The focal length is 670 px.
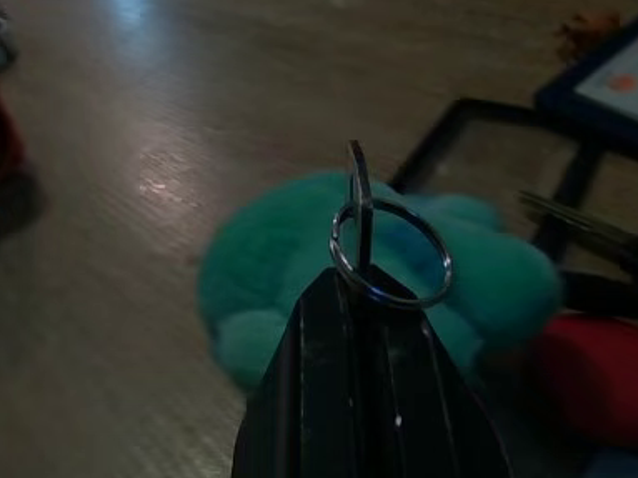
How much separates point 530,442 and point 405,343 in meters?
0.107

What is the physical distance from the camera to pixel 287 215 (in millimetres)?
170

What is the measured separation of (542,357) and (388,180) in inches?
4.25

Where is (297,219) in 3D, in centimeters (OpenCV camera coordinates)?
(-0.5, -0.5, 16.8)

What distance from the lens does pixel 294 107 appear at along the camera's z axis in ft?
1.086

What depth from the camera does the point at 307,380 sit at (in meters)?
0.077

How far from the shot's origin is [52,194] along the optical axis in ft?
1.007

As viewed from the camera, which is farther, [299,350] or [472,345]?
[472,345]

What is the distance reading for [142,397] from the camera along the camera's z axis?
207 millimetres

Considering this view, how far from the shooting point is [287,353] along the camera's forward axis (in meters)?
0.083

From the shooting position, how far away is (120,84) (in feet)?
1.282

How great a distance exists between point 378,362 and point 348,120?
0.242 m

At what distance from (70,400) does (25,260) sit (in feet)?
0.277

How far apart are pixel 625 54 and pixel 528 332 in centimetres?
19.9

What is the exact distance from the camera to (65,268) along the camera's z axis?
262mm

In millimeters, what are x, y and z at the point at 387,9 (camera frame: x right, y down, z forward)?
(43, -144, 411)

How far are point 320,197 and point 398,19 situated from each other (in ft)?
0.852

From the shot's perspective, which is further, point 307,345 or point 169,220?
point 169,220

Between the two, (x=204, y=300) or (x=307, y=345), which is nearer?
(x=307, y=345)

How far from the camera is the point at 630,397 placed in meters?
0.162

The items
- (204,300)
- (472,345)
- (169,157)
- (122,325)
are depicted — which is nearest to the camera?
(472,345)

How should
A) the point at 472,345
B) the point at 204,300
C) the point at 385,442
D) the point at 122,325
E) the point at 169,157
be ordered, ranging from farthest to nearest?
1. the point at 169,157
2. the point at 122,325
3. the point at 204,300
4. the point at 472,345
5. the point at 385,442

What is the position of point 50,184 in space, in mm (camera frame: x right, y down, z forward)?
(-129, -27, 315)
